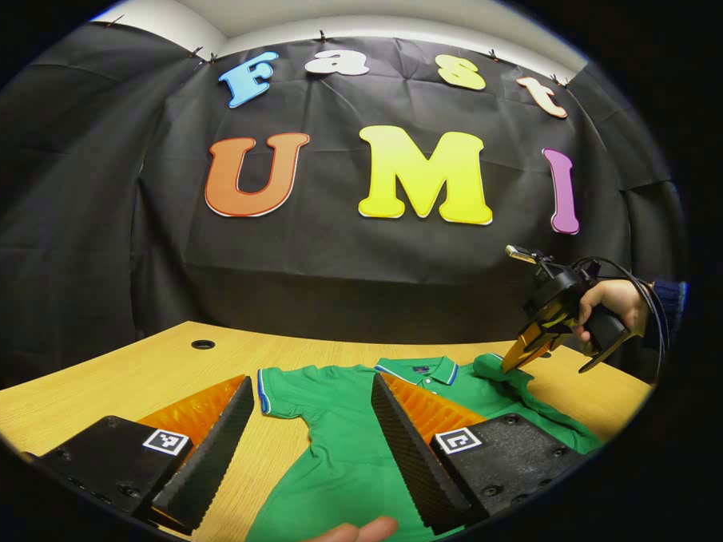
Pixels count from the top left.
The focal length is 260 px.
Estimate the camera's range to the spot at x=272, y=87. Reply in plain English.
Around 0.625 m.
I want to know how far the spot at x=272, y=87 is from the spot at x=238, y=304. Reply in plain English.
Approximately 0.828 m.
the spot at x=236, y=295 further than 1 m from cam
nope
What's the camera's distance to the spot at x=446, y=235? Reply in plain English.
Close to 0.589 m.
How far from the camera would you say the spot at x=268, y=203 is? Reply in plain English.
That's 0.592 m.
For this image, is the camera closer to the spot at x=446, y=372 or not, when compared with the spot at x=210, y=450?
nope
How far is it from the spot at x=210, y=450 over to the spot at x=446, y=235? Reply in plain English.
0.614 m
